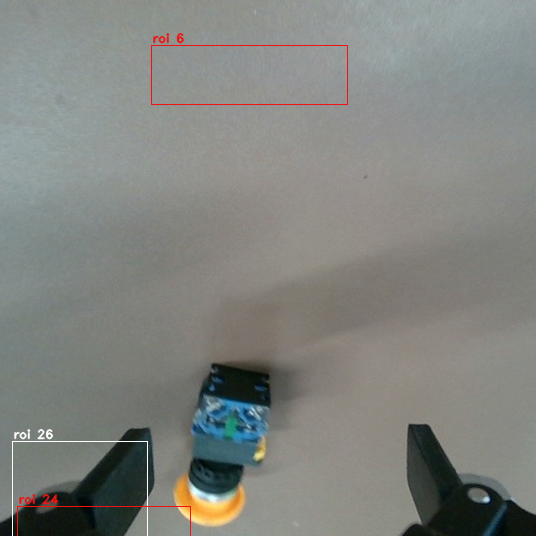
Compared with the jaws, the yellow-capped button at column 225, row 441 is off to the left.
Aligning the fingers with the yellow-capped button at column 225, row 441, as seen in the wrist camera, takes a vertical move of 3 cm down.
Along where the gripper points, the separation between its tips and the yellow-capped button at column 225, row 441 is 5 cm.
